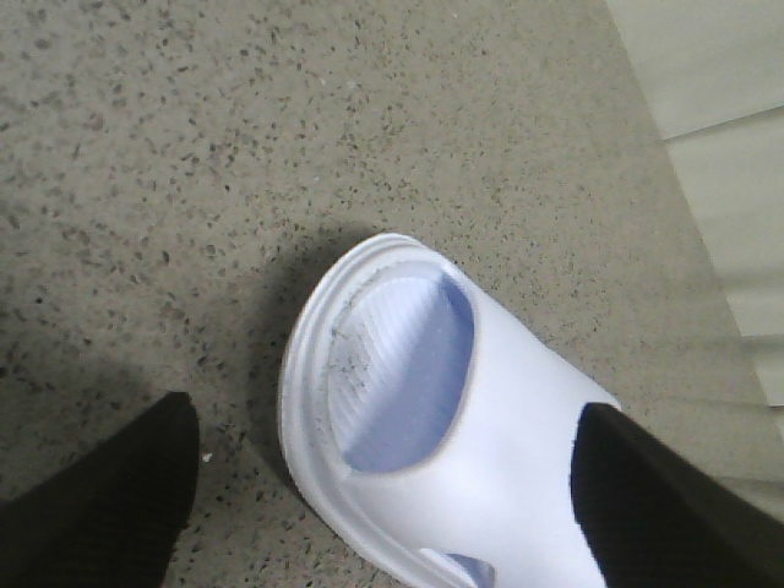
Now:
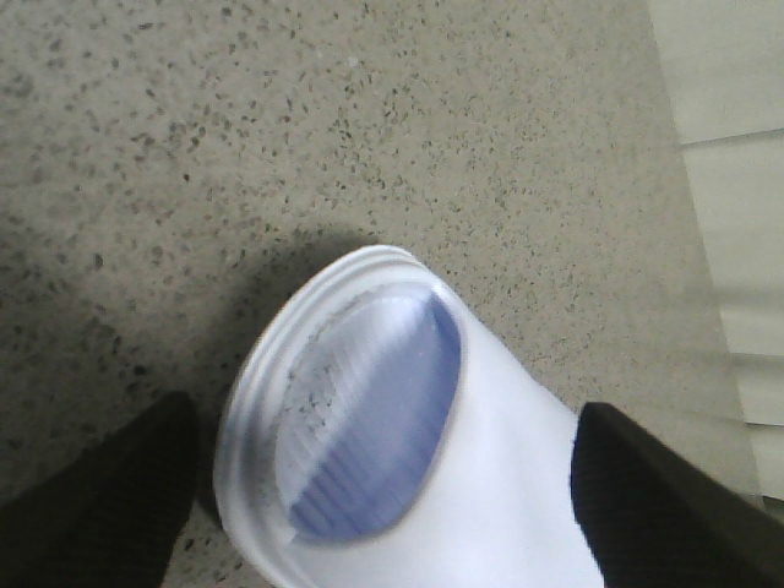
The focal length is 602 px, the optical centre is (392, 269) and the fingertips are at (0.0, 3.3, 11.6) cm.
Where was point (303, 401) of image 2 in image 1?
[344, 362]
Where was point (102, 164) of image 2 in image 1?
[161, 180]
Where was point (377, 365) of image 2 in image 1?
[402, 339]
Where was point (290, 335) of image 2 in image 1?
[328, 303]
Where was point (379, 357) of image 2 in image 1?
[403, 331]
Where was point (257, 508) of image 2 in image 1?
[317, 446]
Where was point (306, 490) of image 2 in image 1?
[354, 440]
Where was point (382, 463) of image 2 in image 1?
[414, 422]
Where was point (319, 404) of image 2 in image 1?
[357, 367]
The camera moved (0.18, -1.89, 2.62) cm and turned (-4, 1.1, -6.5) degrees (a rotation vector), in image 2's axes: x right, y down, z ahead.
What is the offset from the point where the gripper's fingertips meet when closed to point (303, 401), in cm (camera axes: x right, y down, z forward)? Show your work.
Same point in image 1: (344, 362)
Lens distortion: small
Corrected for the turn = (344, 362) rotated by (4, -1.1, 6.5) degrees = (325, 313)
Shift in y = 313 − 401 = -88 px
Pixels from centre = 313 − 269 = 44 px
Depth = (focal length × move down − pixels from centre × move ahead) ÷ shift = (602 × (-1.89) − 44 × 2.62) ÷ (-88) = (-1137.78 − 115.28) ÷ (-88) = -1253.06 ÷ (-88) = 14.2 cm
Right of the camera = (x − centre x) × depth ÷ focal length = (303 − 392) × 14.2 ÷ 602 = -2.1 cm
Down from the camera = (y − centre y) × depth ÷ focal length = (401 − 269) × 14.2 ÷ 602 = 3.1 cm
From the fingertips = (right, down, depth) − fingertips = (-2.1, 3.1, 14.2) − (0.0, 3.3, 11.6) = (-2.1, -0.2, 2.6) cm
If I closed now, would that point be between the fingertips? no
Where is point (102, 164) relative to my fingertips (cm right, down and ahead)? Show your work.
Same point in image 1: (161, 180)
Lens distortion: small
Corrected for the turn = (161, 180) rotated by (4, -1.1, 6.5) degrees = (158, 109)
Shift in x = 158 − 102 = 56 px
Pixels from centre = 158 − 392 = -234 px
Depth = (focal length × move right − pixels from centre × move ahead) ÷ shift = (602 × 0.18 − (-234) × 2.62) ÷ 56 = (108.36 − (-613.08)) ÷ 56 = 721.44 ÷ 56 = 12.9 cm
Right of the camera = (x − centre x) × depth ÷ focal length = (102 − 392) × 12.9 ÷ 602 = -6.2 cm
Down from the camera = (y − centre y) × depth ÷ focal length = (164 − 269) × 12.9 ÷ 602 = -2.2 cm
From the fingertips = (right, down, depth) − fingertips = (-6.2, -2.2, 12.9) − (0.0, 3.3, 11.6) = (-6.2, -5.5, 1.3) cm
If I closed now, would that point be between the fingertips? no
